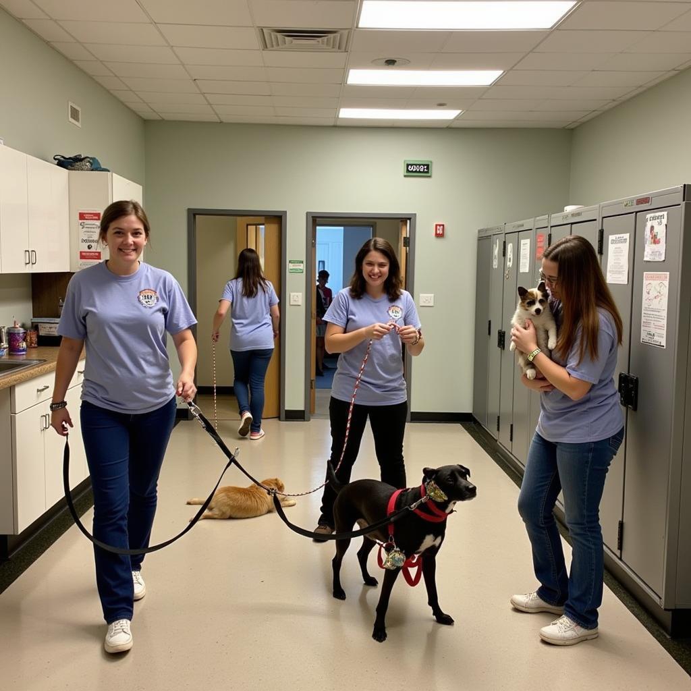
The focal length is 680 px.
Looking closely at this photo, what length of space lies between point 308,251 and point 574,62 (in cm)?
298

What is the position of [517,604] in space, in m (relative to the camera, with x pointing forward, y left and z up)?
(2.86, -0.72, -1.09)

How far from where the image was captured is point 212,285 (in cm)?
770

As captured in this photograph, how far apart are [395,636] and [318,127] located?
502 centimetres

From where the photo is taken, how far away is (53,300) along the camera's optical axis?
4.39 meters

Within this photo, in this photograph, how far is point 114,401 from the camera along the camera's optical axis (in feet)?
8.15

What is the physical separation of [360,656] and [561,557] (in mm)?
906

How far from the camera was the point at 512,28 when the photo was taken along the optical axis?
3.83m

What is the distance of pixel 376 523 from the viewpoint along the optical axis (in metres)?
2.47

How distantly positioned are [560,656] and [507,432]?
277 cm

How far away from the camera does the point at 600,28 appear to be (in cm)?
382

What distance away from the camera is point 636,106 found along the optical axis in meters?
5.27

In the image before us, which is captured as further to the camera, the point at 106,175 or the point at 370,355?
the point at 106,175

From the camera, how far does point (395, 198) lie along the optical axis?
6.58m

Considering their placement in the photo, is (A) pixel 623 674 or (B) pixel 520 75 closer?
(A) pixel 623 674

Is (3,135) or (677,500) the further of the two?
(3,135)

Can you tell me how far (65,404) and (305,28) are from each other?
255 centimetres

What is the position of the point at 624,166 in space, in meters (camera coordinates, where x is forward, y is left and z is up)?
(5.46, -2.24, 1.44)

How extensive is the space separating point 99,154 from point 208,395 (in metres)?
3.14

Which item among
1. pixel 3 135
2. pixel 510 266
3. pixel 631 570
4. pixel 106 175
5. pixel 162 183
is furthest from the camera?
pixel 162 183

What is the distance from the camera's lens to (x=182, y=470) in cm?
487

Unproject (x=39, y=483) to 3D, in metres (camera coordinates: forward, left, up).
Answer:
(3.40, 1.53, -0.69)

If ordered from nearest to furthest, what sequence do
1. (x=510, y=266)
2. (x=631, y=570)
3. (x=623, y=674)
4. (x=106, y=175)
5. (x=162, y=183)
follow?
1. (x=623, y=674)
2. (x=631, y=570)
3. (x=106, y=175)
4. (x=510, y=266)
5. (x=162, y=183)
